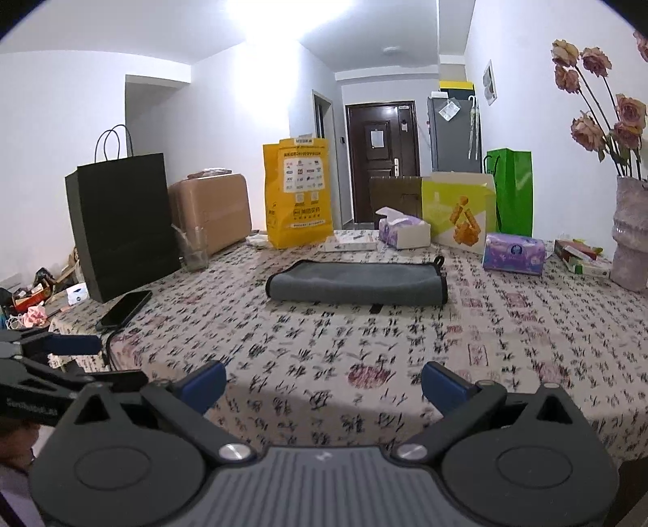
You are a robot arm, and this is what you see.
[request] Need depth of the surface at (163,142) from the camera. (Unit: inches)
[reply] About 128.5 inches.
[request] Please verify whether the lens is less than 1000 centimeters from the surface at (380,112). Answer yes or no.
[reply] yes
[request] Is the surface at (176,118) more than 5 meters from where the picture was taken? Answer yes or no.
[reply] no
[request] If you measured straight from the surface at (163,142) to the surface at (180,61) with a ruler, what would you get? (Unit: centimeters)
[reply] Roughly 116.5 centimeters.
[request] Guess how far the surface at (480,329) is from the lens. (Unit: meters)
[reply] Roughly 0.363 meters from the viewpoint.
